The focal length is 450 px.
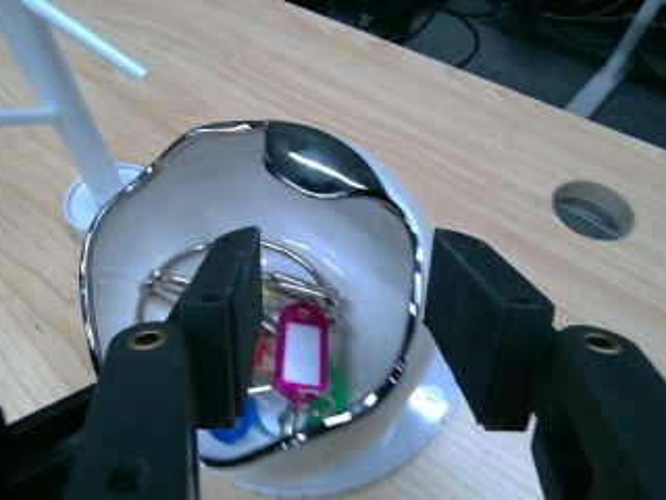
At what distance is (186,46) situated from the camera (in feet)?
1.286

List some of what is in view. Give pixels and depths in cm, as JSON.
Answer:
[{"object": "key tags", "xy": [304, 346], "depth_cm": 19.0}]

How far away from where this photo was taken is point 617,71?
1.373m

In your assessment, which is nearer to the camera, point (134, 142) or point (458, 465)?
point (458, 465)

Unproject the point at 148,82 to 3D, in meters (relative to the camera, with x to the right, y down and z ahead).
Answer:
(-0.152, -0.138, 0.364)

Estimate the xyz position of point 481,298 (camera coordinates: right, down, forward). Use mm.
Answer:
(26, 9, 82)

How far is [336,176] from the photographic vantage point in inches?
5.71

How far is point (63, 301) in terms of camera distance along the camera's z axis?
24.8 cm

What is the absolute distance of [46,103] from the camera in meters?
0.207

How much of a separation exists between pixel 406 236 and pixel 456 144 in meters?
0.203

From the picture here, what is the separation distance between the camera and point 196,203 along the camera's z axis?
8.09 inches

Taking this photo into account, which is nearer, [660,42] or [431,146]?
[431,146]

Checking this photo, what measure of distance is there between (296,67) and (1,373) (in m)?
0.300

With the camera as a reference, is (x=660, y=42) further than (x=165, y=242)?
Yes

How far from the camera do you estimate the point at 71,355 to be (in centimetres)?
23.0

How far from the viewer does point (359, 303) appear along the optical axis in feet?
0.673

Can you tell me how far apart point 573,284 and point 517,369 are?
0.213 m

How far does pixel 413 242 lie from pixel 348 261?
0.227 feet
